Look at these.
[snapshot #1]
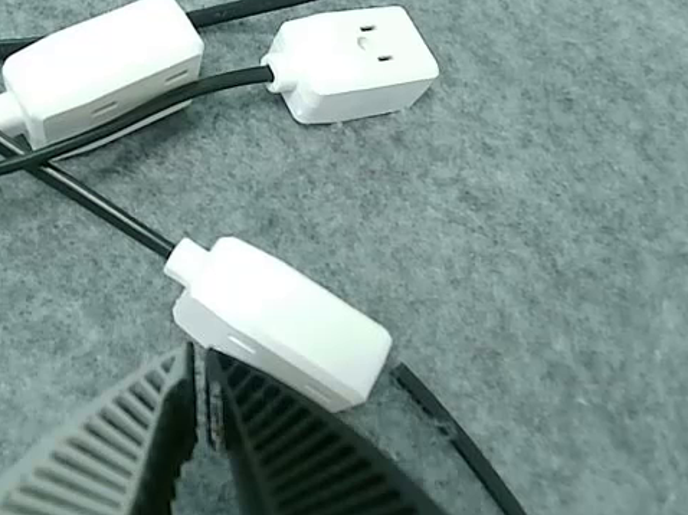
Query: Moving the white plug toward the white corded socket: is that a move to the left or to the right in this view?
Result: left
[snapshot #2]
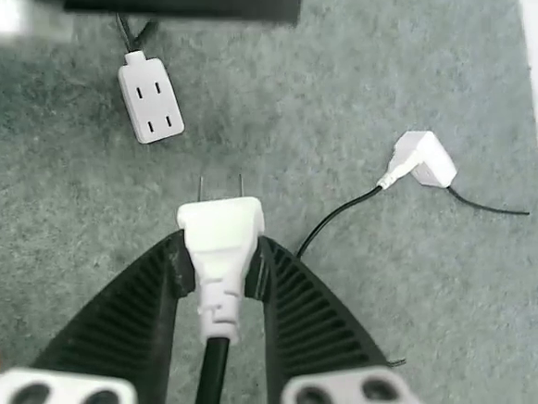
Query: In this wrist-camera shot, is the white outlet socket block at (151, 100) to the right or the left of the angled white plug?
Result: left
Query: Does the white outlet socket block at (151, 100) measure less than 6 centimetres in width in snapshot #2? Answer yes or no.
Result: yes
